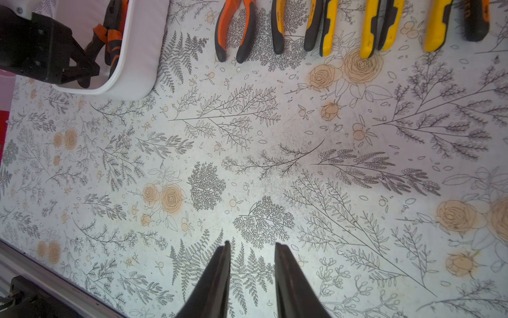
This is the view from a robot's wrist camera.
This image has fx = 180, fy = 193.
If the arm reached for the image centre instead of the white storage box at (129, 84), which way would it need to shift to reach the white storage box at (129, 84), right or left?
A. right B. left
B
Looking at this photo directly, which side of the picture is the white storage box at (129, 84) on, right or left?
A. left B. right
A
